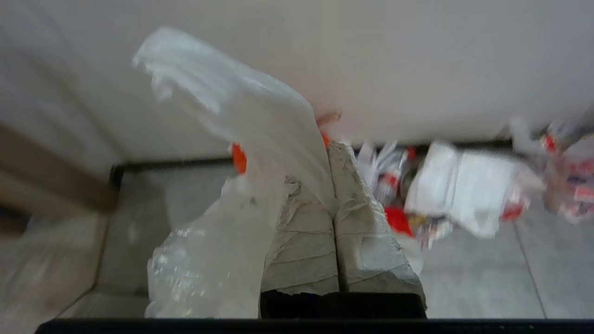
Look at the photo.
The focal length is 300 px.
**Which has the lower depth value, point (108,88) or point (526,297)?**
point (108,88)

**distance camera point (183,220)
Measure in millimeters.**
909

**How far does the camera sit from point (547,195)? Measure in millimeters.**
857

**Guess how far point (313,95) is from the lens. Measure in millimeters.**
680

